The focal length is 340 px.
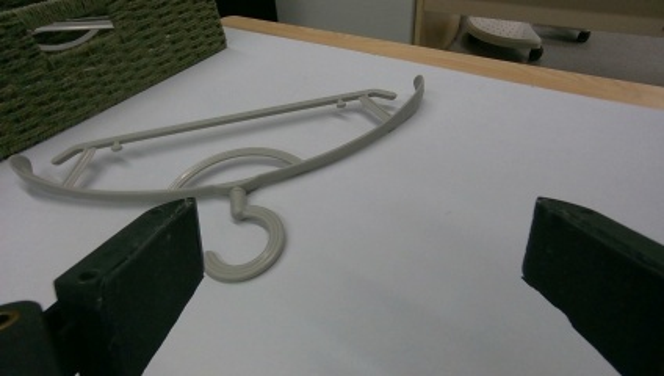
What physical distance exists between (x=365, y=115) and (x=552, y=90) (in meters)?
0.21

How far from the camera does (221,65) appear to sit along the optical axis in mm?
486

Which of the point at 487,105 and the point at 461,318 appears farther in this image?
the point at 487,105

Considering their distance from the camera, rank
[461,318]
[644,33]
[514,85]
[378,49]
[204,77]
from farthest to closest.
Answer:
[644,33] > [378,49] > [204,77] > [514,85] > [461,318]

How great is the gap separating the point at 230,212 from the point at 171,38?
30.9cm

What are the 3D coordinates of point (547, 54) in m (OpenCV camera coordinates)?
(1.068, -0.661, 1.671)

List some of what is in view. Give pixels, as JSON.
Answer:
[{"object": "hanger", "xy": [259, 166]}]

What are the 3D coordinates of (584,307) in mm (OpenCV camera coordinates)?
(56, 27, 75)

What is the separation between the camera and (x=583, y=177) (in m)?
0.27

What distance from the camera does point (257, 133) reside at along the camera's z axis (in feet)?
1.17

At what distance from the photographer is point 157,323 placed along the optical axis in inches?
2.79

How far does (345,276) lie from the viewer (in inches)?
9.02

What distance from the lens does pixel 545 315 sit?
0.654 ft

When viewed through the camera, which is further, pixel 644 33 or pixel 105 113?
pixel 644 33

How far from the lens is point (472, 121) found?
0.34m

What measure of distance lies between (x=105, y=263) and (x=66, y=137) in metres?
0.42

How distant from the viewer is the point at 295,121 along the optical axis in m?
0.37

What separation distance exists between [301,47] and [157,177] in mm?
295
